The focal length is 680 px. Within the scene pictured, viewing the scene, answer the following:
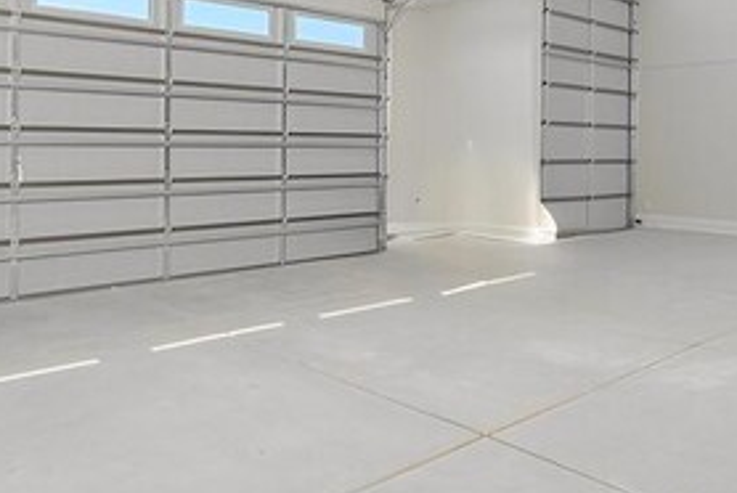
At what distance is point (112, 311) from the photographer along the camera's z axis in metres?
5.40

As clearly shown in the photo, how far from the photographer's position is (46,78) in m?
5.74

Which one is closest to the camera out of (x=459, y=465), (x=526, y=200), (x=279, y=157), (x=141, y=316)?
(x=459, y=465)

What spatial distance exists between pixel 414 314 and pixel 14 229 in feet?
11.1

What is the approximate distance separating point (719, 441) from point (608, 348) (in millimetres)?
1412

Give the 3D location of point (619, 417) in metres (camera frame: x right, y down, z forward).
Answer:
(1.15, 0.76, 3.27)

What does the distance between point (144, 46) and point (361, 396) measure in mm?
4361

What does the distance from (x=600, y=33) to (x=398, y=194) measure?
4181 millimetres

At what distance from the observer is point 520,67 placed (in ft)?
30.8

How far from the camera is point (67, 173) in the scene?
235 inches

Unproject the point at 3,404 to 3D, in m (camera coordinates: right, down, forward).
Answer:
(-1.74, 0.72, 3.38)

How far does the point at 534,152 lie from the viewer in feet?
31.0

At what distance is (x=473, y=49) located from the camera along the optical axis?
387 inches

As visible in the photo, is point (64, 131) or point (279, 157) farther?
point (279, 157)

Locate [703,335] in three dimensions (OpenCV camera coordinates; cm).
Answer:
(226, 56, 474)

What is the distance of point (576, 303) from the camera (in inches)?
227

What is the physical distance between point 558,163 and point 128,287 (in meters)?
6.28

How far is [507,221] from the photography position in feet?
32.4

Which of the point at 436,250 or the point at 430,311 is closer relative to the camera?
the point at 430,311

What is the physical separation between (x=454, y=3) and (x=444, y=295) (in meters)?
5.71

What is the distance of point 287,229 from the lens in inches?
305

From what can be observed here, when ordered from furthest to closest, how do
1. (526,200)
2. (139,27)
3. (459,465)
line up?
(526,200), (139,27), (459,465)

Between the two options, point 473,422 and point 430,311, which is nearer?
point 473,422
